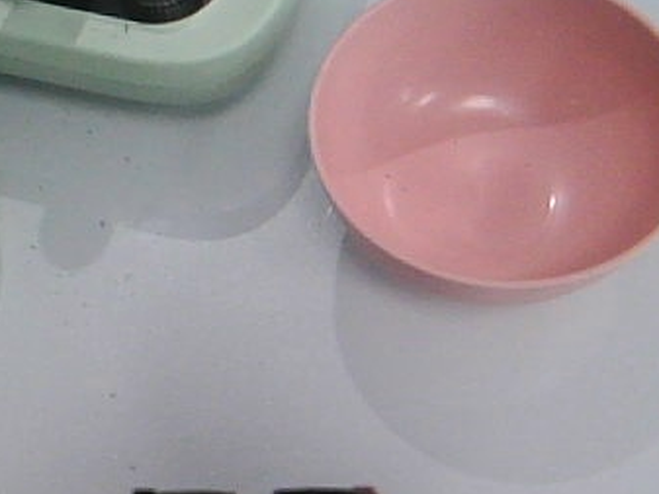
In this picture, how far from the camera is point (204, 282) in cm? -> 38.4 cm
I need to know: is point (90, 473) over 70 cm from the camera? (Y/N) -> N
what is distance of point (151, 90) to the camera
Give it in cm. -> 38.4 cm
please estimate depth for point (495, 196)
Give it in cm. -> 38.9 cm
